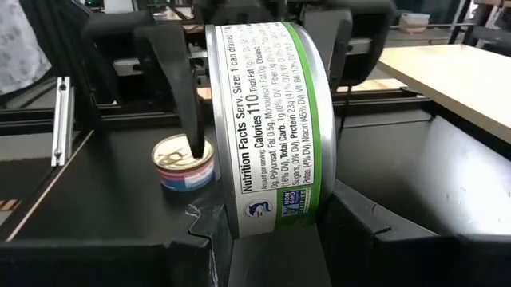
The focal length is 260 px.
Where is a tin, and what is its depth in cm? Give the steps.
Pixel: (185, 171)
Endpoints: (154, 163), (213, 163)
Size in pixels = 213 - 154 = 59 px
True size: about 7.7 cm
Distance from the camera = focal length * true size / size in pixels = 260 * 7.7 / 59 = 33.9 cm
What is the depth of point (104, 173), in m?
0.391
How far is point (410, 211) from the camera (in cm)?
32.4
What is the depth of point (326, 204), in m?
0.085
